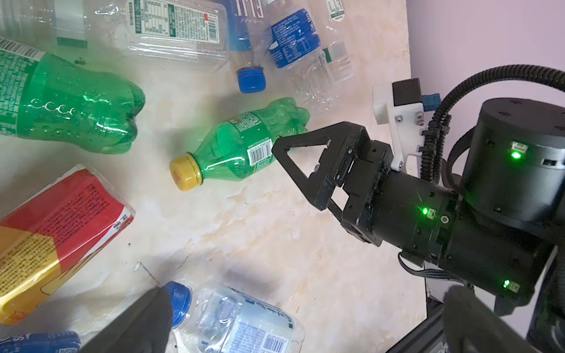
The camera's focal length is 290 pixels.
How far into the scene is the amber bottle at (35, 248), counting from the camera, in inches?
8.1 inches

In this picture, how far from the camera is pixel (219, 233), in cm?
34.3 centimeters

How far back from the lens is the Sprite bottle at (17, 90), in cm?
19.4 centimeters

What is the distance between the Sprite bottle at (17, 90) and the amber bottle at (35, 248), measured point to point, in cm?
9.5 centimeters

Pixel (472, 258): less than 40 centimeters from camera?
yes

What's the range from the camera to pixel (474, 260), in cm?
19.3 centimeters

